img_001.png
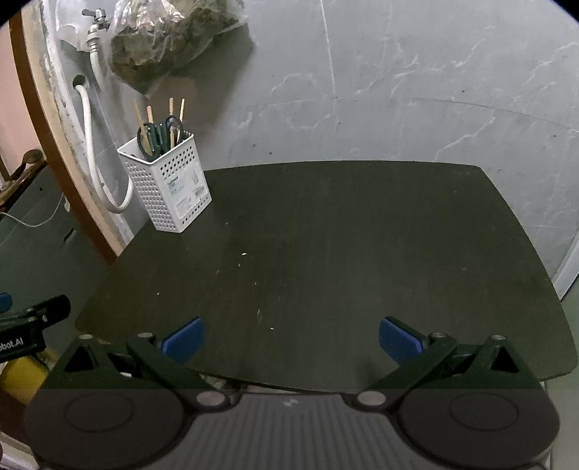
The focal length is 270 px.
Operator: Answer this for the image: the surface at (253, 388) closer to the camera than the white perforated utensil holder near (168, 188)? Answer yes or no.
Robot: yes
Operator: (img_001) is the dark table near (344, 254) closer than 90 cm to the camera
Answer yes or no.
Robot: yes
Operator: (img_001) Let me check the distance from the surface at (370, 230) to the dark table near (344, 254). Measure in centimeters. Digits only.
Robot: 6.5
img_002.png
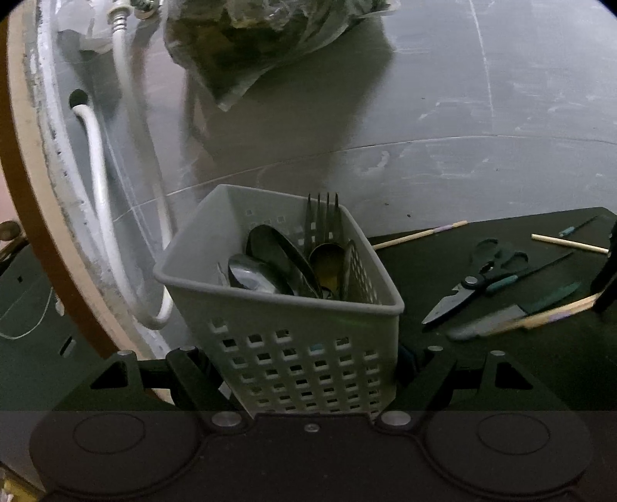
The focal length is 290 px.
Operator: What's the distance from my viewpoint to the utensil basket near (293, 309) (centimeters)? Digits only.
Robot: 9.0
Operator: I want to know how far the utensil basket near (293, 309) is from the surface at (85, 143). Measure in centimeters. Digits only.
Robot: 47.4
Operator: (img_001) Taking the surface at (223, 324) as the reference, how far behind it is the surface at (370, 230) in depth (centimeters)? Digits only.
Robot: 9.1
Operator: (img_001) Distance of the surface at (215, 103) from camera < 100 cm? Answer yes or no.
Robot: yes
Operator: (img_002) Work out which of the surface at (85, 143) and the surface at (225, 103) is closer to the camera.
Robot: surface at (225, 103)
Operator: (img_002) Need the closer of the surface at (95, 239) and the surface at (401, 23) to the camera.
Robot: surface at (401, 23)
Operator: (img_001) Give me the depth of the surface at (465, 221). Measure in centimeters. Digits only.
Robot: 38.3
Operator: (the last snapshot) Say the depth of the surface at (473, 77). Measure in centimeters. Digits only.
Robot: 30.6
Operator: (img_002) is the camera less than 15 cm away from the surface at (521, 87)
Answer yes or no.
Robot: no
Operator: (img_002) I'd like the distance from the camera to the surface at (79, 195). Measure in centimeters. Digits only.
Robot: 32.9
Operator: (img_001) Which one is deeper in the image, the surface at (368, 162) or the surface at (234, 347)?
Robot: surface at (368, 162)
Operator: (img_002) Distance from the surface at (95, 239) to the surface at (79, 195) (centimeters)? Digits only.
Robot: 7.4
